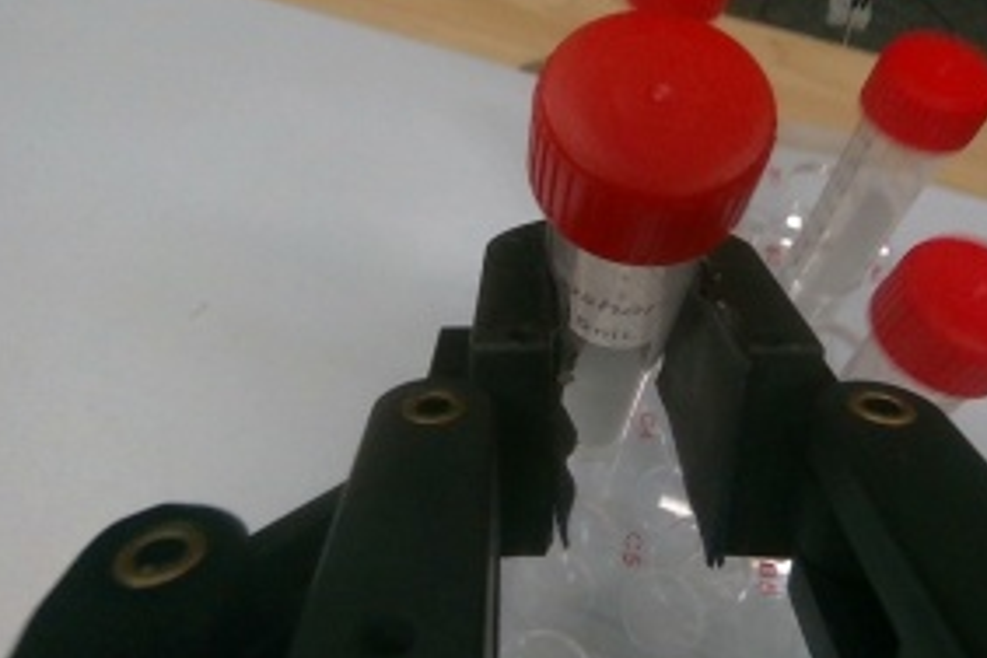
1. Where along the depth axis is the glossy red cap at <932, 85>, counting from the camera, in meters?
0.128m.
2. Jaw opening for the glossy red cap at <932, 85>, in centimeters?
2.0cm.
